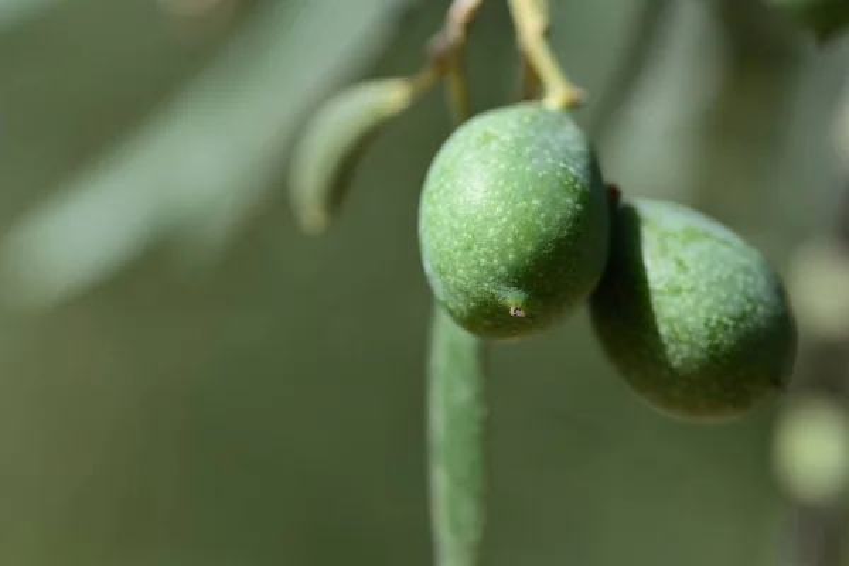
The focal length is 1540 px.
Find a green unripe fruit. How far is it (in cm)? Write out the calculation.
Position in the image: (512, 222)
Edge pixels: (498, 338), (529, 104)
Size in the image = √((529 − 498)² + (338 − 104)²) = 236 px
True size ≈ 1.9 cm
Distance from the camera = focal length × true size ÷ size in the image = 1540 × 1.9 ÷ 236 = 12.4 cm
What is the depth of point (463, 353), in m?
0.14
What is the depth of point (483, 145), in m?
0.13
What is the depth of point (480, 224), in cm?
12.3
